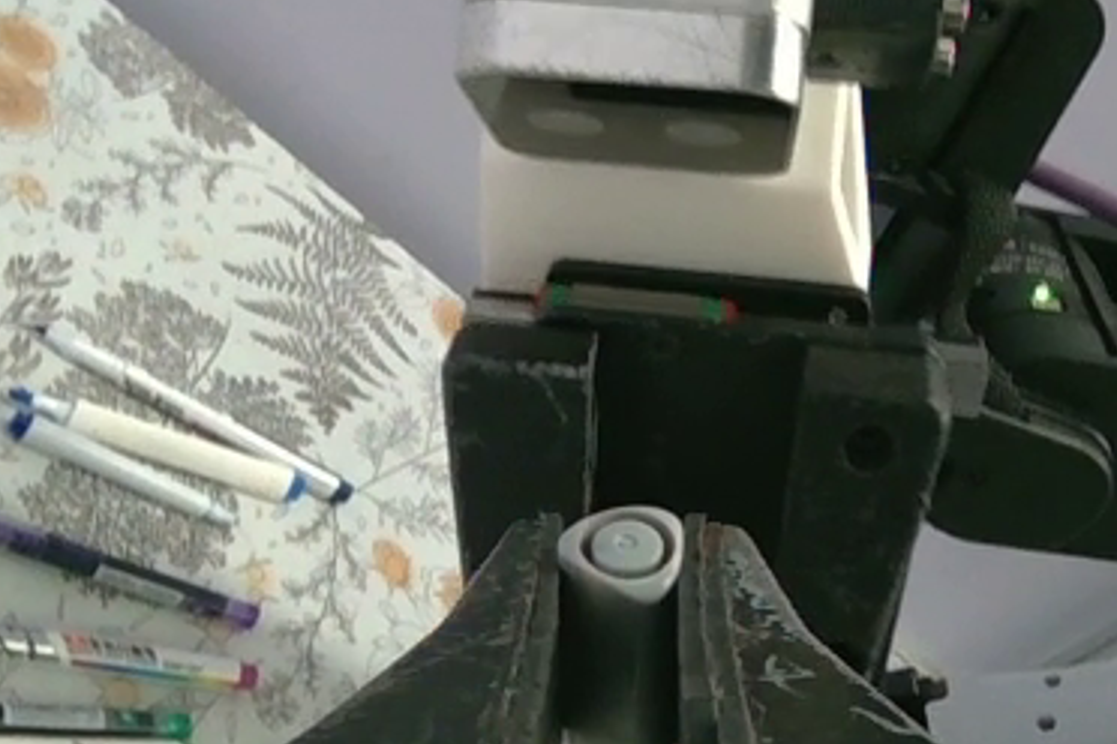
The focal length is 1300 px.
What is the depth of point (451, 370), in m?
0.180
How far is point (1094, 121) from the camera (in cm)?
62.3
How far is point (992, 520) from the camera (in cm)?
27.9
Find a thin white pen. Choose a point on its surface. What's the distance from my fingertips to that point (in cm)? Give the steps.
Where the fingertips would meet: at (635, 554), depth ≈ 14.9 cm
Thin white pen: at (43, 436), depth ≈ 42.9 cm
Forward = object depth − fingertip depth = 42.9 − 14.9 = 28.0 cm
Right of the fingertips ≈ -20.2 cm
Down from the fingertips ≈ -0.4 cm
Straight-line distance = √(forward² + right² + down²) = √(28.0² + (-20.2)² + (-0.4)²) = 34.5 cm
